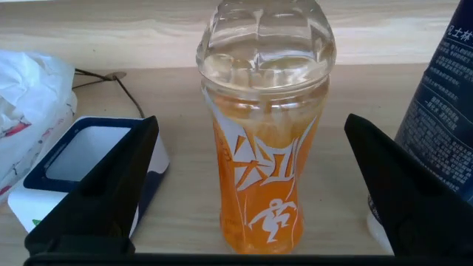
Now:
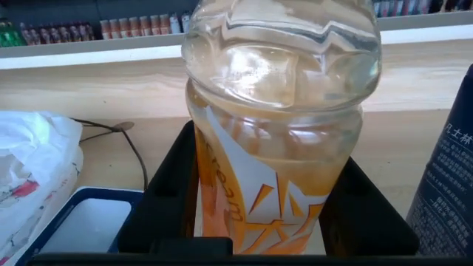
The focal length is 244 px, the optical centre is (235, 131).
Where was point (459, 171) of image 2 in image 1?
[455, 67]
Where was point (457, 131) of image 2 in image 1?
[458, 30]
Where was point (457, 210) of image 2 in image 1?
[450, 103]
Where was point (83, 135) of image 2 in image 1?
[75, 82]
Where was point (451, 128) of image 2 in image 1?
[453, 29]
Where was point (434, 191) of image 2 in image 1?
[429, 93]
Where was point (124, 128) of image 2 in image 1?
[118, 77]
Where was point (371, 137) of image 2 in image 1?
[364, 85]
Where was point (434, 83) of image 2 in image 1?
[428, 34]
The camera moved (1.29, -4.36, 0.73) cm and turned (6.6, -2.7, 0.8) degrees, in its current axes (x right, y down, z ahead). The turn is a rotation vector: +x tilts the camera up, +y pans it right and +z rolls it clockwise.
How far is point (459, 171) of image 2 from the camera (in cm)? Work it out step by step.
Match in image 1: (455, 67)
Lens distortion: small
With the camera's turn undone = (455, 67) rotated by (-6.6, 2.7, -0.8) degrees = (470, 91)
Shift in y = 91 − 171 = -80 px
Pixels from centre = 91 − 131 = -40 px
Depth = (focal length × move down − pixels from centre × move ahead) / shift = (244 × (-4.36) − (-40) × 0.73) / (-80) = (-1063.84 − (-29.2)) / (-80) = -1034.64 / (-80) = 12.9 cm
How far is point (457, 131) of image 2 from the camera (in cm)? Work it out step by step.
Match in image 1: (458, 30)
Lens distortion: small
With the camera's turn undone = (458, 30) rotated by (-6.6, 2.7, -0.8) degrees = (469, 55)
Shift in y = 55 − 131 = -76 px
Pixels from centre = 55 − 131 = -76 px
Depth = (focal length × move down − pixels from centre × move ahead) / shift = (244 × (-4.36) − (-76) × 0.73) / (-76) = (-1063.84 − (-55.48)) / (-76) = -1008.36 / (-76) = 13.3 cm
